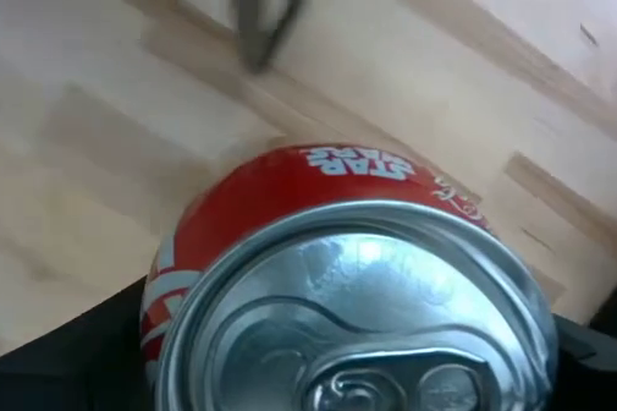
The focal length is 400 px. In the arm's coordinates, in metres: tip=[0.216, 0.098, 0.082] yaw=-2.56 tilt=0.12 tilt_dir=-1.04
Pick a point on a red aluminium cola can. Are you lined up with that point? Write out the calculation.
Red aluminium cola can: at (351, 305)
Going straight down, the gripper lands at: (311, 286)
Gap right in the picture ≈ -0.001 m
Gap up in the picture ≈ 0.021 m (measured in the arm's xy plane; from this camera angle, the point appears below the landing spot)
Picture right, in the arm's axes = (cos(yaw), sin(yaw)) = (cos(-2.56), sin(-2.56)) = (-0.836, -0.549)
Picture up, in the arm's axes = (-sin(yaw), cos(yaw)) = (0.549, -0.836)
Move = gap right × picture right + gap up × picture up = -0.001 × (-0.836, -0.549) + 0.021 × (0.549, -0.836) = (0.012, -0.017) m
Target = tip + move = (0.216, 0.098) + (0.012, -0.017) = (0.228, 0.081) m
Distance to move = √(0.012² + (-0.017)²) = 0.021 m
Lined up (within 0.02 m)? 0.021 ≥ 0.02, so no
